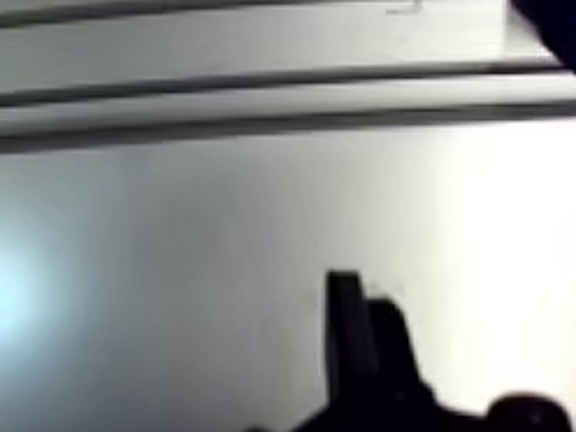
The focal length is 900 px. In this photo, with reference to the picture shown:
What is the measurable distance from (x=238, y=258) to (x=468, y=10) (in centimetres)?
21.0

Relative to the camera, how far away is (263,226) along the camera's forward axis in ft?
1.822

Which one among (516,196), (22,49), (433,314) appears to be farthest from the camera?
(433,314)

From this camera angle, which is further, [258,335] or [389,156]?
[258,335]

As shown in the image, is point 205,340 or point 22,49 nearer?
point 22,49

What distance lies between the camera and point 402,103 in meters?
0.536

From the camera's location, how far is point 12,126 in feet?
1.751

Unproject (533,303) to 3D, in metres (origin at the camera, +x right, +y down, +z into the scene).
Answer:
(0.166, 0.059, 0.586)

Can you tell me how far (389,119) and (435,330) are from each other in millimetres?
152

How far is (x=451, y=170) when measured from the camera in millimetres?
544

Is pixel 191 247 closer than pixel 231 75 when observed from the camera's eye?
No

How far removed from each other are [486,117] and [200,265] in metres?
0.202

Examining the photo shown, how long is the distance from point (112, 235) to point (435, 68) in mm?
226

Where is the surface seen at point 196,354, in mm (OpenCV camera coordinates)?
(-61, 93, 594)

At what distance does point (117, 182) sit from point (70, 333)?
0.384ft

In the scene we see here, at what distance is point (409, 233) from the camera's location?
0.562 metres

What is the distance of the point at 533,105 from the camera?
0.536m

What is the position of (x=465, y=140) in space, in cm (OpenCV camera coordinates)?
(10.8, -4.6, 53.4)

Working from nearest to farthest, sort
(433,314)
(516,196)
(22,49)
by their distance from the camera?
(22,49), (516,196), (433,314)

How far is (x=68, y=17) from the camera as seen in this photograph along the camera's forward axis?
0.509 meters

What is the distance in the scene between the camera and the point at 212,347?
59.3 cm

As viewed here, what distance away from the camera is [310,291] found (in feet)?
1.889

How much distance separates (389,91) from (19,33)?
225mm
